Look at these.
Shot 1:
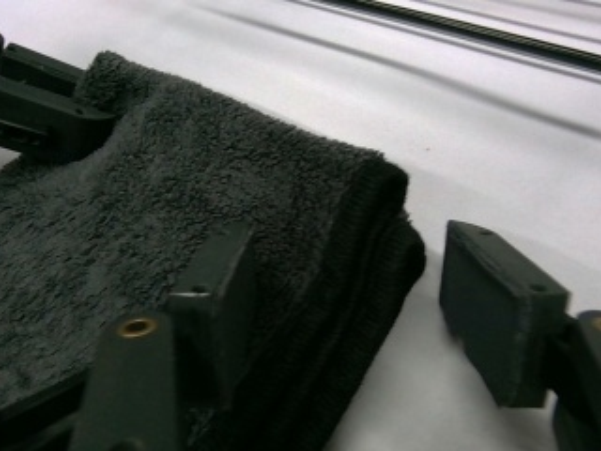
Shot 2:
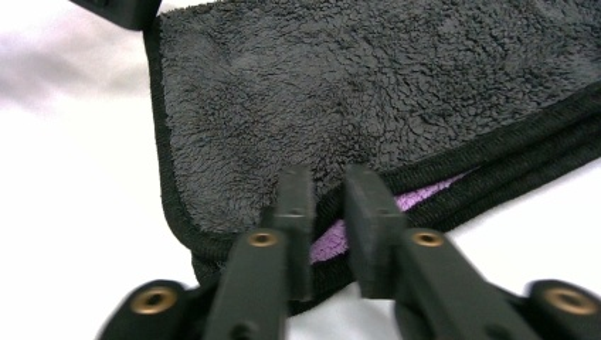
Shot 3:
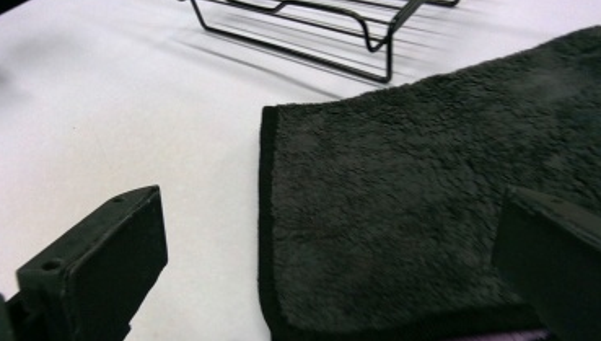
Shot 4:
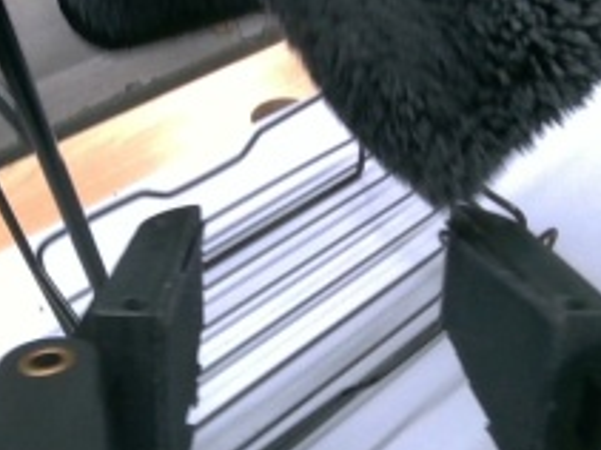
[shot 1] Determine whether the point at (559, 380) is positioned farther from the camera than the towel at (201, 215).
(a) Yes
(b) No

(b)

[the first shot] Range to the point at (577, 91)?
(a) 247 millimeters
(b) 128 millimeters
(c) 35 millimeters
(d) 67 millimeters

(b)

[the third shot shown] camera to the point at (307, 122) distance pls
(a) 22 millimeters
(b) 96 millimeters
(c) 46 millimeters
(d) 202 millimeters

(d)

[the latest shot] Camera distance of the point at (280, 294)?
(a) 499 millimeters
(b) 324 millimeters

(b)

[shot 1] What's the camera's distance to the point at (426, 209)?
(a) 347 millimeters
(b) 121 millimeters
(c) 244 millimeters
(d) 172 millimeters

(b)

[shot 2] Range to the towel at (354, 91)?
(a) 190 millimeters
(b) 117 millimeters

(b)

